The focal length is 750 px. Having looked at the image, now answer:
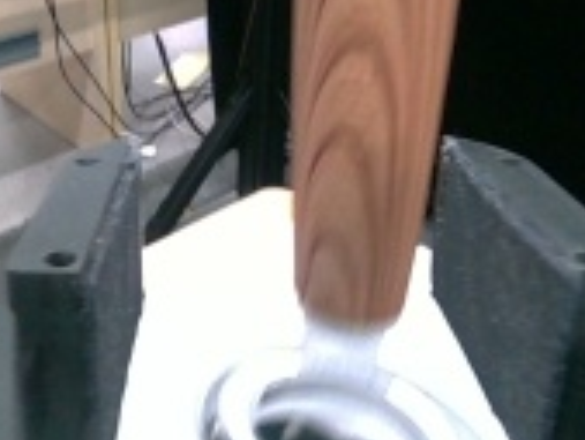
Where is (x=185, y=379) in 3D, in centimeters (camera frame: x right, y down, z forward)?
(-7.4, 10.7, 51.3)

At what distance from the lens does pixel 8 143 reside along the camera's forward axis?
6.031ft

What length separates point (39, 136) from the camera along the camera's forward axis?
187.9 centimetres

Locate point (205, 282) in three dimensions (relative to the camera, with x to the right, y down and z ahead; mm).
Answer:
(-70, 48, 593)

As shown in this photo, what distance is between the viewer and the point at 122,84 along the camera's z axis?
5.556 feet

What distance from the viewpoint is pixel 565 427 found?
85 millimetres

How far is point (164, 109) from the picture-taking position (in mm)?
1993

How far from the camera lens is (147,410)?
489 mm

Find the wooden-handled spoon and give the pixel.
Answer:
(372,36)

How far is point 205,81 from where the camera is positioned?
6.778 ft

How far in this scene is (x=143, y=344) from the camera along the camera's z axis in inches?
21.03
